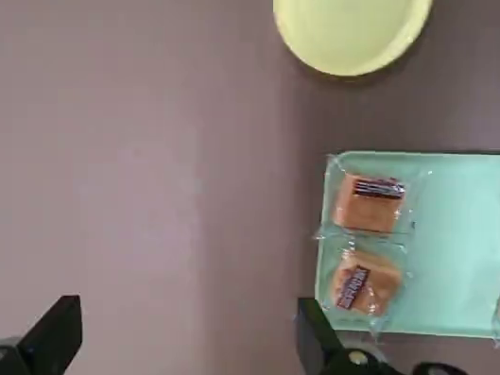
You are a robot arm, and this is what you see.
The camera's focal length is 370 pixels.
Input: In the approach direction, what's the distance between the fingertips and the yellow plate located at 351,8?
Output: roughly 13.1 in
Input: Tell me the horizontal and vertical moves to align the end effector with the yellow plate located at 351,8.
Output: right by 7.0 in and up by 9.0 in
